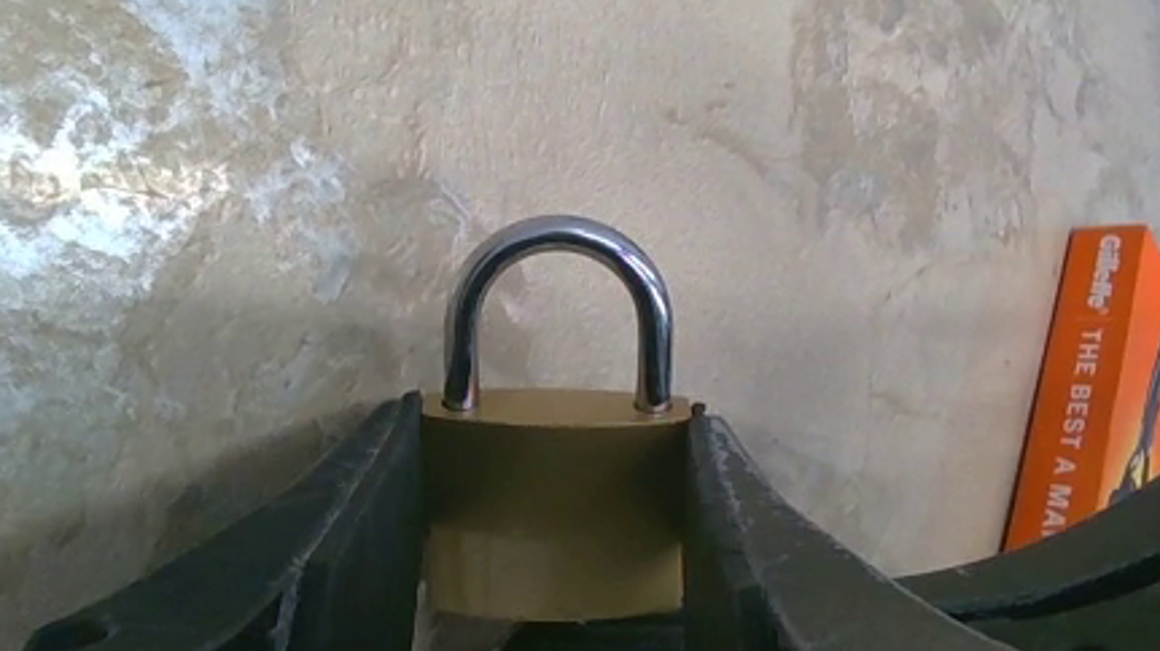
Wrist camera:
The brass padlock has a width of 3.5 centimetres.
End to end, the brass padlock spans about 5.5 centimetres.
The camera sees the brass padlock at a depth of 13.8 centimetres.
